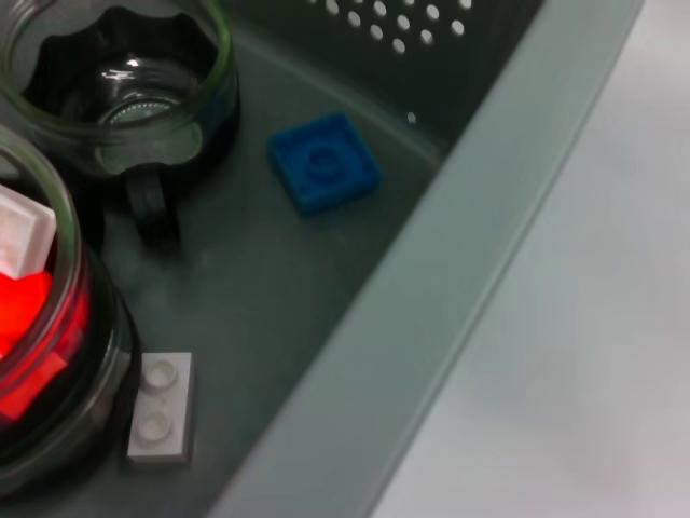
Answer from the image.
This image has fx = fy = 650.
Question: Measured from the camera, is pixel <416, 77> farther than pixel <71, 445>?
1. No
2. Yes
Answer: 2

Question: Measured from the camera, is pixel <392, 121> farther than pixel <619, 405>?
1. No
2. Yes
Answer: 2

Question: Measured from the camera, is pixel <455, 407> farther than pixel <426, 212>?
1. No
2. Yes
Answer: 2

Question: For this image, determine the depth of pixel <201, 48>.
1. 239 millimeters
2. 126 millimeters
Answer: 1

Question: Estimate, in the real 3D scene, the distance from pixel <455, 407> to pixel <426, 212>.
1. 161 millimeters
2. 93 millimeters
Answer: 1

